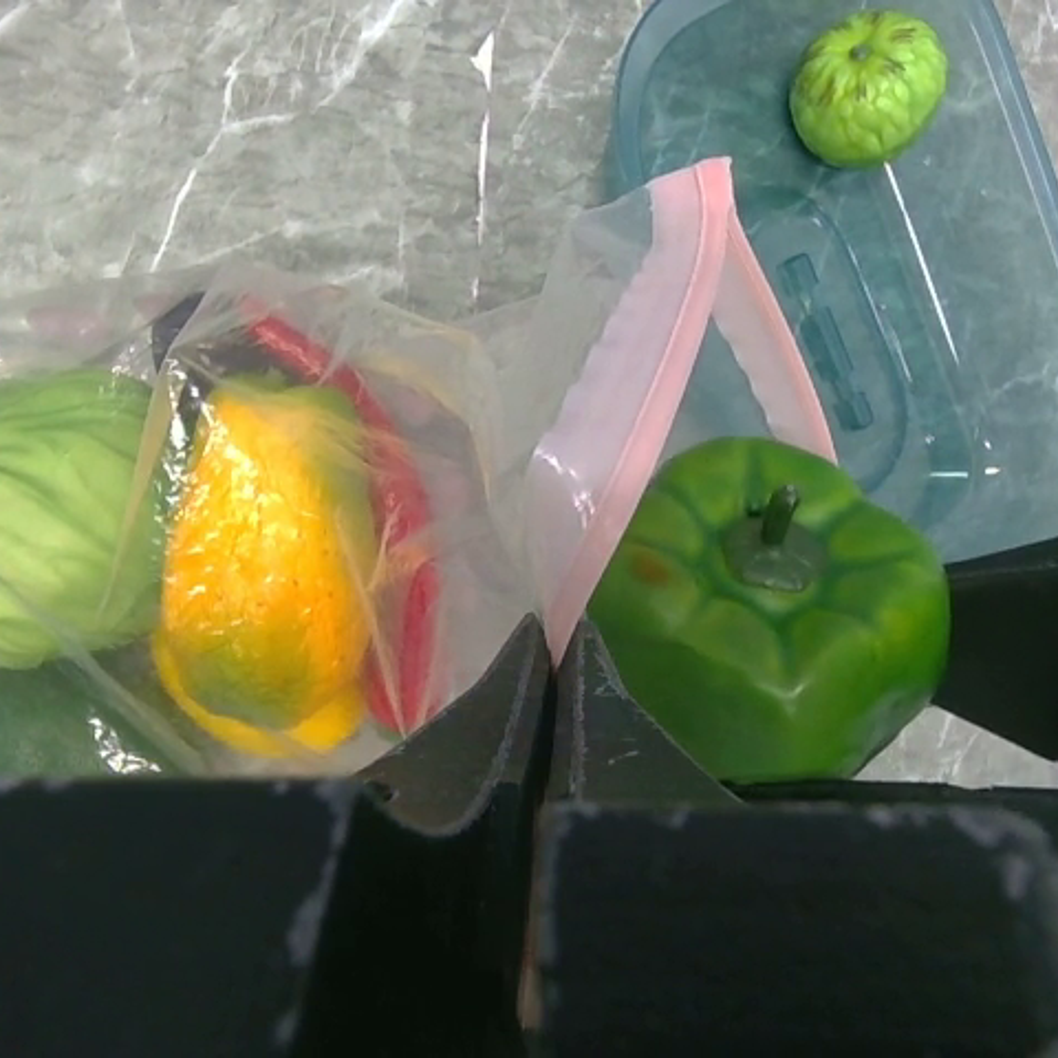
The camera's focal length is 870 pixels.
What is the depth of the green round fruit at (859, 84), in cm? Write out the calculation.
True size ≈ 7.1 cm
Opposite edges: (802, 60), (932, 116)
Size in the image = √((932 − 802)² + (116 − 60)²) = 142 px
Distance from the camera = focal length × true size ÷ size in the image = 870 × 7.1 ÷ 142 = 43.5 cm
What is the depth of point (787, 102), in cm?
47.3
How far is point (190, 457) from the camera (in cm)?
25.1
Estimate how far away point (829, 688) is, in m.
0.155
